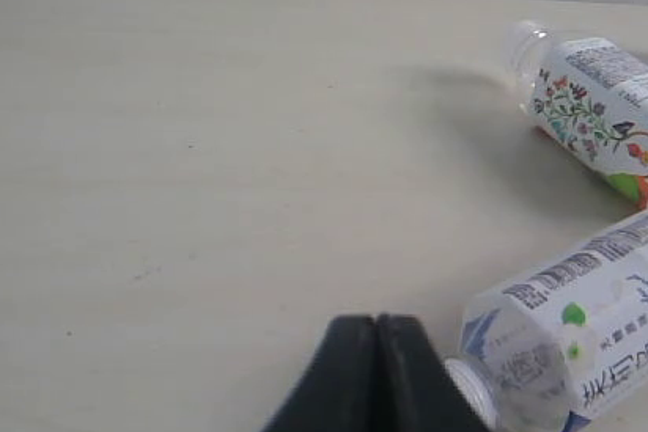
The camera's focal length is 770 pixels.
end effector lateral offset to the white-labelled bottle at pixel (631,305) (m; count right as positive): 0.10
fingertip plane to the white-labelled bottle at pixel (631,305) (m): 0.17
